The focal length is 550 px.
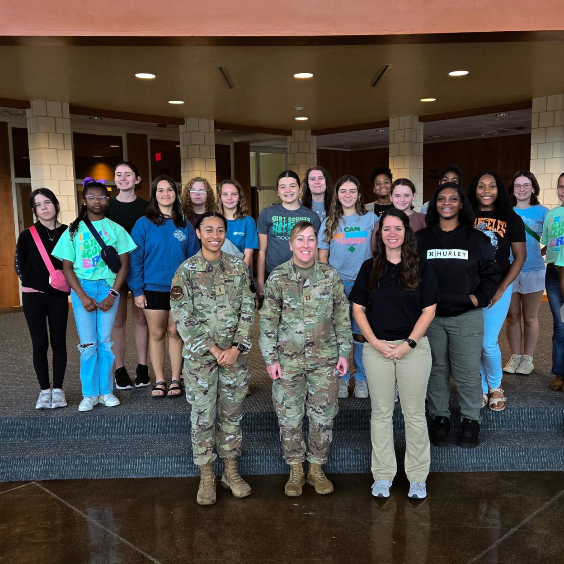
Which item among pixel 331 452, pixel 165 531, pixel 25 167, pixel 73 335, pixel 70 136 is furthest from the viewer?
pixel 25 167

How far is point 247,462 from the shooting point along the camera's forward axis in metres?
3.51

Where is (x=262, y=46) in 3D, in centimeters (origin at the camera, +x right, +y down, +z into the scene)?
(-18, -225, 530)

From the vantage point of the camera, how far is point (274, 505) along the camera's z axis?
3.09 meters

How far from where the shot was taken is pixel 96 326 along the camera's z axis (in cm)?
384

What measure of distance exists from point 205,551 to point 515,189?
3522 millimetres

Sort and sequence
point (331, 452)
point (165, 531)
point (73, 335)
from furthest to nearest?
point (73, 335)
point (331, 452)
point (165, 531)

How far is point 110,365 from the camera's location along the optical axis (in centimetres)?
400

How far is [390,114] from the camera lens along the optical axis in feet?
31.9

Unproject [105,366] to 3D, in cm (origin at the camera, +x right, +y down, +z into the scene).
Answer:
(-125, 60, 398)

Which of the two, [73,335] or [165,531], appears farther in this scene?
[73,335]

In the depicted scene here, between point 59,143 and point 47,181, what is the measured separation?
62 cm

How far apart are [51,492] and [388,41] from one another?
440cm

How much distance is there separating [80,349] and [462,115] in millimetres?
8026

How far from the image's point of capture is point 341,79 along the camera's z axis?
6.96 m

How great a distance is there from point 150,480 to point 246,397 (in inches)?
37.4

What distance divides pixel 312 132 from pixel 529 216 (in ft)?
25.4

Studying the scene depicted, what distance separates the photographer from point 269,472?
3501mm

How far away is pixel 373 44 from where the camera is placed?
17.2ft

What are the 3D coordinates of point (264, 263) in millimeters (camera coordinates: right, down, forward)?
(-126, -135, 3987)

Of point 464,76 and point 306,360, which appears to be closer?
point 306,360

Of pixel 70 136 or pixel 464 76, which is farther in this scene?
pixel 70 136

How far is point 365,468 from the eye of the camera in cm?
348
